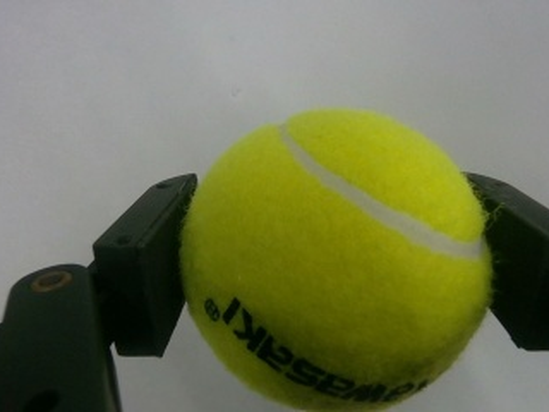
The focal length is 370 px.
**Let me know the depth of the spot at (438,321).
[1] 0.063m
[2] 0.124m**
1

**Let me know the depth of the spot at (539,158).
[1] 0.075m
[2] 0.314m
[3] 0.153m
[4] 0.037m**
3

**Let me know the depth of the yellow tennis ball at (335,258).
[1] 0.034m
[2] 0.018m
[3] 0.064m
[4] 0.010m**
3

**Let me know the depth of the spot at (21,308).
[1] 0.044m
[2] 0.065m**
2

